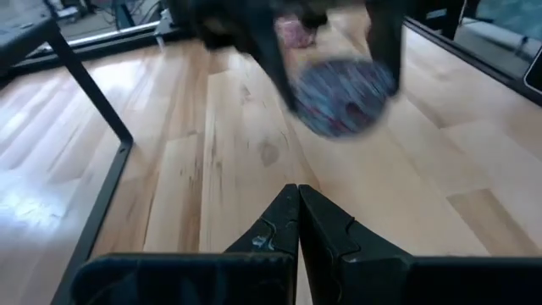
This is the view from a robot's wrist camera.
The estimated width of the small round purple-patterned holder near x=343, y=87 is 6.3 centimetres.
